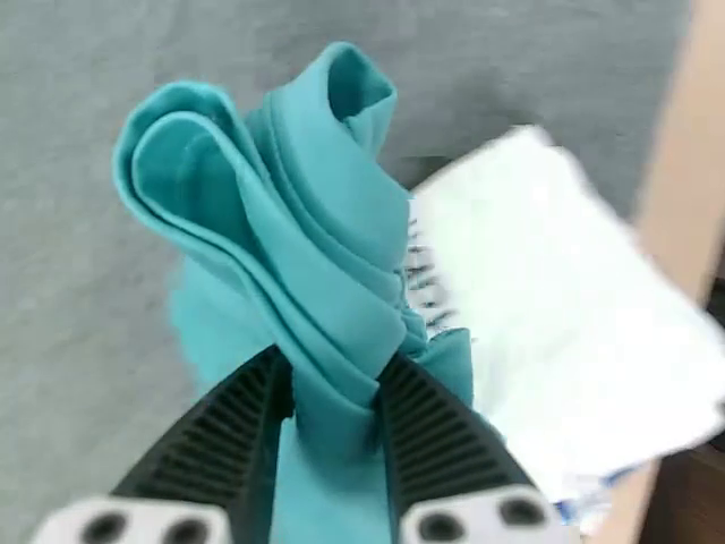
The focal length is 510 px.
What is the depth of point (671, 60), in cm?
26.1
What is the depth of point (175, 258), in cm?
30.6
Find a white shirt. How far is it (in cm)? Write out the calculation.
Pixel: (544, 285)
Endpoints: (441, 171), (667, 454)
Apparent size = sqrt((667 - 441)^2 + (454 - 171)^2) = 362 px
Physical size: about 17.7 cm
Depth = focal length * physical size / apparent size = 510 * 17.7 / 362 = 24.9 cm
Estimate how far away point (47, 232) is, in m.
0.323
